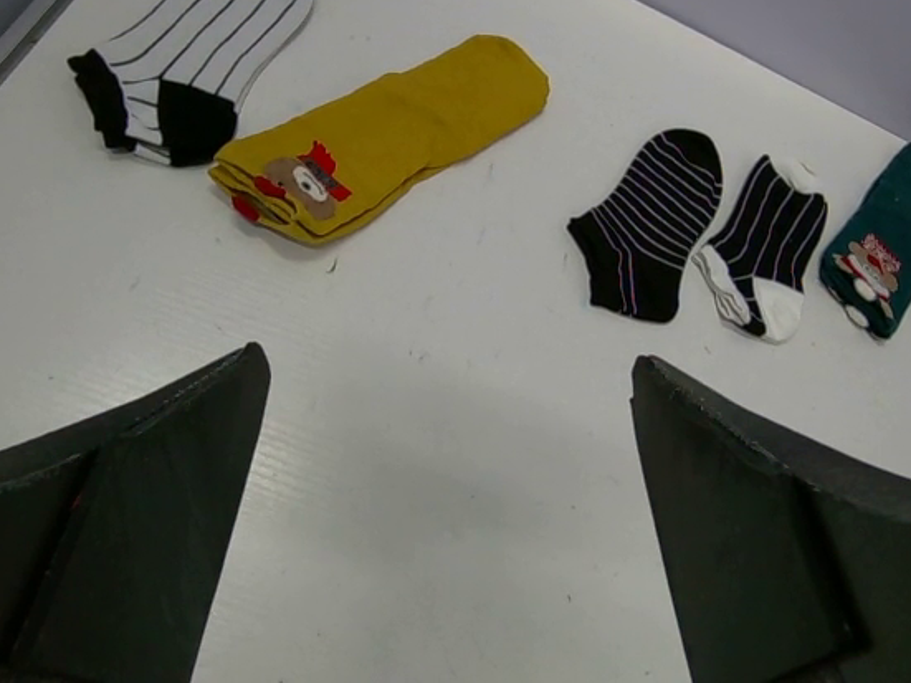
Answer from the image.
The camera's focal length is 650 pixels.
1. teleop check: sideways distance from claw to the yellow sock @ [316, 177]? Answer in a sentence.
In the left-right direction, the yellow sock @ [316, 177] is displaced from the claw by 98 mm left.
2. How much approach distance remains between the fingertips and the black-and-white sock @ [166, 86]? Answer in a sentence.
The approach depth from the fingertips to the black-and-white sock @ [166, 86] is about 274 mm.
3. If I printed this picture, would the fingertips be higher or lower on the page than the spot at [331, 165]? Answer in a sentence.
In the picture, the fingertips appear lower than the spot at [331, 165].
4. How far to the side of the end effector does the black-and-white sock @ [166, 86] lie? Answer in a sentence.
Compared with the fingertips, the black-and-white sock @ [166, 86] sits off to the side by 192 mm left.
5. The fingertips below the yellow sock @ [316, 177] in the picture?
Yes.
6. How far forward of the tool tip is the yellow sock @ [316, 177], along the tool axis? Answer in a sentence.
The gripper's remaining advance to be level with the yellow sock @ [316, 177] is 238 mm.
